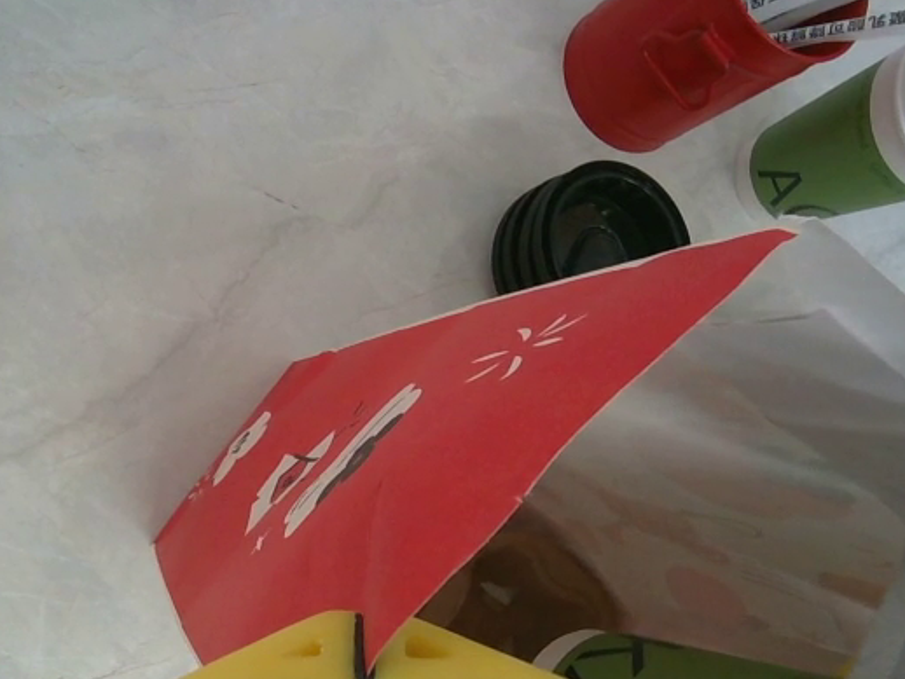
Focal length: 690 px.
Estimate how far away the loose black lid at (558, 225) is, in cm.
34.3
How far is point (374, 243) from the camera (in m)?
0.36
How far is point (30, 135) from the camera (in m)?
0.31
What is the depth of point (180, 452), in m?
0.32
